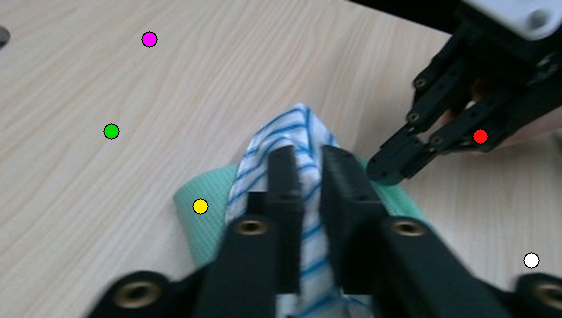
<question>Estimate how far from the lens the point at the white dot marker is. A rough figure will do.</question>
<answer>Approx. 23 cm</answer>
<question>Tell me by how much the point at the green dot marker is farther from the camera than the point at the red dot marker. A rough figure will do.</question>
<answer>Approx. 6 cm</answer>
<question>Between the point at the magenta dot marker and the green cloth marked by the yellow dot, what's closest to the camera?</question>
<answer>The green cloth marked by the yellow dot</answer>
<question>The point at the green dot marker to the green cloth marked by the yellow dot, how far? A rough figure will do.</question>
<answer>Approx. 10 cm</answer>
